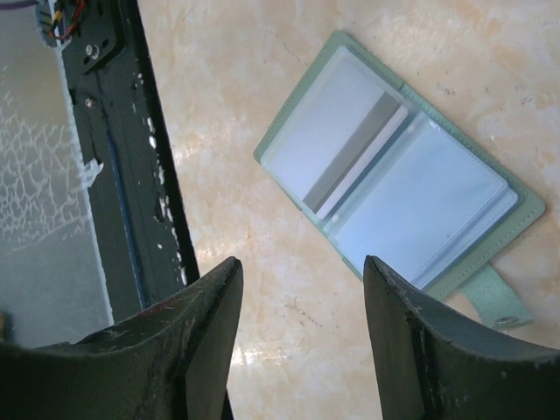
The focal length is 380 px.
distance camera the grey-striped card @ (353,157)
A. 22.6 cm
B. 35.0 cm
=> A
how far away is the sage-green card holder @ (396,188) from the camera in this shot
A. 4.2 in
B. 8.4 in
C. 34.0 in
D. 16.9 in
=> B
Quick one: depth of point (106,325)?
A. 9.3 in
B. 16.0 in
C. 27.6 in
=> B
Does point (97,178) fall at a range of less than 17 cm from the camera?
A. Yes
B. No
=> B
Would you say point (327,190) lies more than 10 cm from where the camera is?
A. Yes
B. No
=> A
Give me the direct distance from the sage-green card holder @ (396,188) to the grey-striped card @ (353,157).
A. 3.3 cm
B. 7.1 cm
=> A
